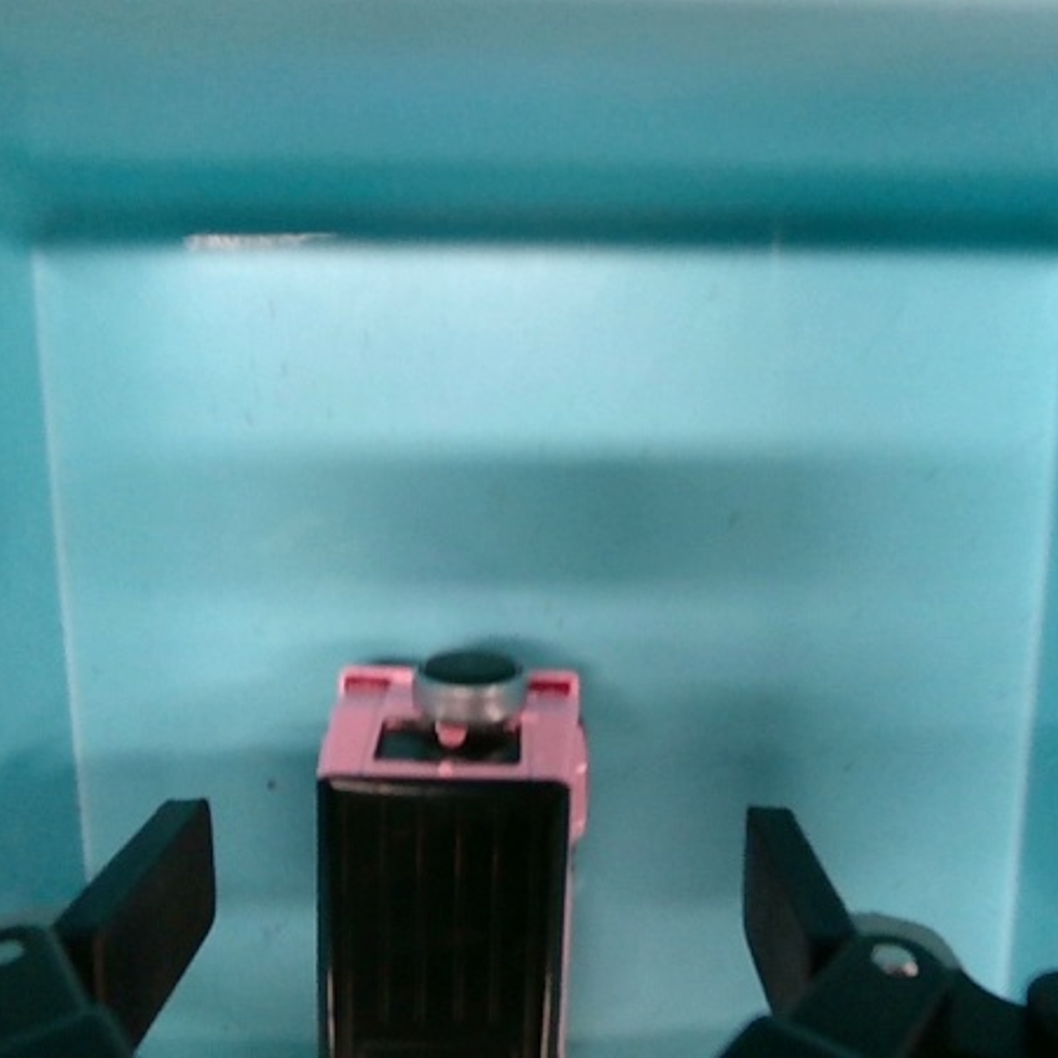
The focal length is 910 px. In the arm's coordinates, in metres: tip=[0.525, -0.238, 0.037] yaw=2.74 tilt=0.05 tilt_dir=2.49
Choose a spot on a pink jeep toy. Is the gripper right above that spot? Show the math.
Pink jeep toy: at (452, 860)
Where the gripper would land: (486, 829)
Gap right in the picture ≈ -0.005 m
Gap up in the picture ≈ 0.000 m
Picture right, in the arm's axes = (cos(yaw), sin(yaw)) = (cos(2.74), sin(2.74)) = (-0.920, 0.391)
Picture up, in the arm's axes = (-sin(yaw), cos(yaw)) = (-0.391, -0.920)
Move = gap right × picture right + gap up × picture up = -0.005 × (-0.920, 0.391) + 0.000 × (-0.391, -0.920) = (0.005, -0.002) m
Goal = tip + move = (0.525, -0.238) + (0.005, -0.002) = (0.530, -0.240) m
Length of the move = √(0.005² + (-0.002)²) = 0.005 m
Lined up (within 0.02 m)? 0.005 < 0.02, so yes
